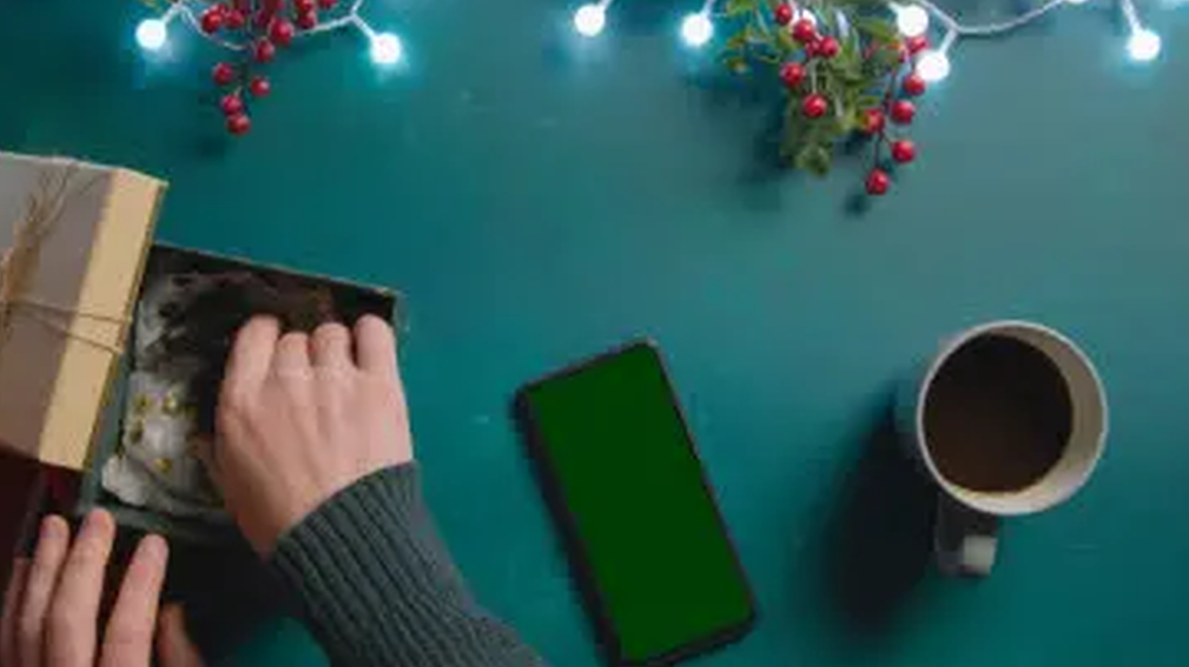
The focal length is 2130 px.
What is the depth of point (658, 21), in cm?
105.6
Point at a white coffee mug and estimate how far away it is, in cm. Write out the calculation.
Position in the image: (1042, 493)
Opposite edges: (942, 569), (1068, 341)
Apparent span = √((1068 - 942)² + (569 - 341)²) = 260 px
Actual span ≈ 11.9 cm
Depth = focal length · actual span / apparent span = 2130 · 11.9 / 260 = 97.5 cm
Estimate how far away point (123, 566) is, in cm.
97.7
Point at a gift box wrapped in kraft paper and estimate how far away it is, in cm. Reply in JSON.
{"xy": [41, 308], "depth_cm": 94.7}
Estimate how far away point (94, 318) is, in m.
0.935
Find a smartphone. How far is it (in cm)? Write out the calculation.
Position in the image: (635, 510)
Opposite edges: (586, 361), (688, 655)
Apparent span = √((688 - 586)² + (655 - 361)²) = 311 px
Actual span ≈ 15.1 cm
Depth = focal length · actual span / apparent span = 2130 · 15.1 / 311 = 103.4 cm
